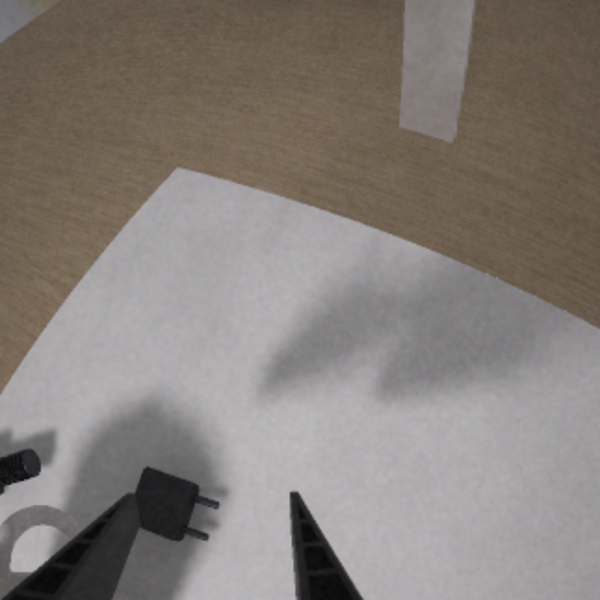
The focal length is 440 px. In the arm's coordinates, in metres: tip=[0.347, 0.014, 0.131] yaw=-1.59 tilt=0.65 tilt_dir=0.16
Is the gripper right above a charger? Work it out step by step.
Charger: pixel (169, 504)
Going straight down, the gripper lands at: (252, 522)
Offset right in the picture ≈ -0.043 m
Offset up in the picture ≈ 0.009 m
Picture right, in the arm's axes = (cos(yaw), sin(yaw)) = (cos(-1.59), sin(-1.59)) = (-0.019, -1.000)
Picture up, in the arm's axes = (-sin(yaw), cos(yaw)) = (1.000, -0.019)
Move = offset right × picture right + offset up × picture up = -0.043 × (-0.019, -1.000) + 0.009 × (1.000, -0.019) = (0.010, 0.043) m
New position = tip + move = (0.347, 0.014) + (0.010, 0.043) = (0.357, 0.057) m
Distance to move = √(0.010² + 0.043²) = 0.044 m
Lined up (within 0.02 m)? 0.044 ≥ 0.02, so no
